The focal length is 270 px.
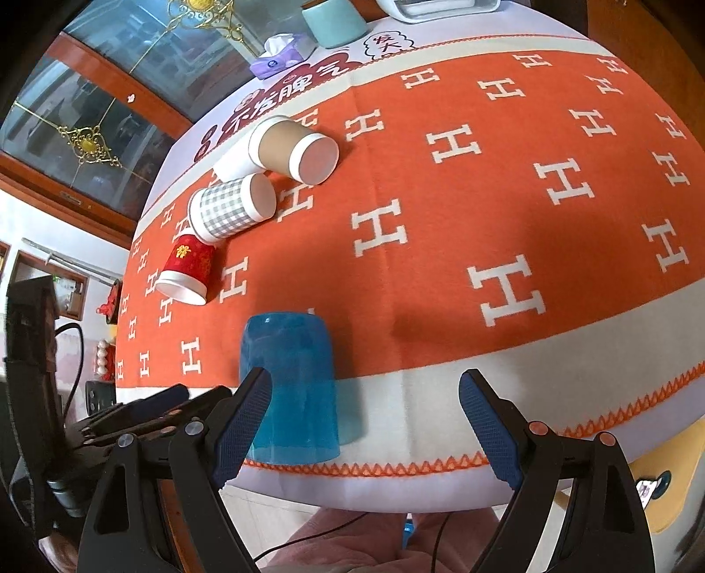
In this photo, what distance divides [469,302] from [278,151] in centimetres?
23.2

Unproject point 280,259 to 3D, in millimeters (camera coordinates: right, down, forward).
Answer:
(-87, -45, 270)

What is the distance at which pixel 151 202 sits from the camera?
0.547 metres

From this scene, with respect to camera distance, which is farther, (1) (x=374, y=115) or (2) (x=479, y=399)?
(1) (x=374, y=115)

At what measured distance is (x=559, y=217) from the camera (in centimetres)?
17.1

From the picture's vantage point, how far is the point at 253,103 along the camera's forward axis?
0.442 metres

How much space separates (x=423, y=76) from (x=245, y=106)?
43.1cm

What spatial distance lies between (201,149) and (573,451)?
75.3cm

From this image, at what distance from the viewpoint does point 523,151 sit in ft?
0.636

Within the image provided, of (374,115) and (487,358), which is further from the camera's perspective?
(374,115)

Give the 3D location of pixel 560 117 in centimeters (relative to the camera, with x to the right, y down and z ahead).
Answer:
(21.3, -20.2, 18.2)

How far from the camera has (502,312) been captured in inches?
6.94

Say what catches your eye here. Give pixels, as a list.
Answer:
- teal mug (333, 19)
- tissue pack (277, 57)

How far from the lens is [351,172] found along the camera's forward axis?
262 mm

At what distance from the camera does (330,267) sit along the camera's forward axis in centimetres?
24.2

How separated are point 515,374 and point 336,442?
136 mm

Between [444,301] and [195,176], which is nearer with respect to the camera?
[444,301]

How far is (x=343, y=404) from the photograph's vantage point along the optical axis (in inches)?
8.11
